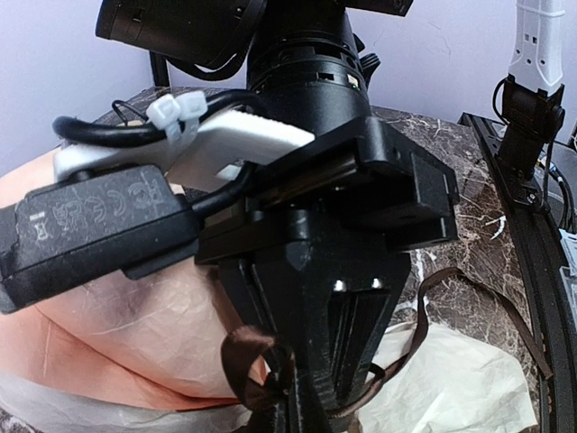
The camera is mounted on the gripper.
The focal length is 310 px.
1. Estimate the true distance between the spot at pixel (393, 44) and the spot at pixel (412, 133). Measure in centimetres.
Measured in 3D, the distance from the spot at pixel (393, 44) to the spot at pixel (412, 133) is 21.2 centimetres.
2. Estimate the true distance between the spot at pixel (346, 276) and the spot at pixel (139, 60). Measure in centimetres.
Measured in 3D, the distance from the spot at pixel (346, 276) to the spot at pixel (139, 60) is 76.7 centimetres.
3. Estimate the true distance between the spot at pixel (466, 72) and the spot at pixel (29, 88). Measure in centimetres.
Measured in 3D, the distance from the spot at pixel (466, 72) to the spot at pixel (29, 88) is 81.7 centimetres.
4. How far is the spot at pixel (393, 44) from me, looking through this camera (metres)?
In this image, the depth of the spot at pixel (393, 44) is roughly 0.507 metres.
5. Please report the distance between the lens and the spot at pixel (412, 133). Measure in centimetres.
In camera coordinates, the spot at pixel (412, 133) has a depth of 44.6 centimetres.
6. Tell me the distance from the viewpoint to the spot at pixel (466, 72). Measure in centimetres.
Relative to the camera, the spot at pixel (466, 72) sits at a depth of 48.7 centimetres.
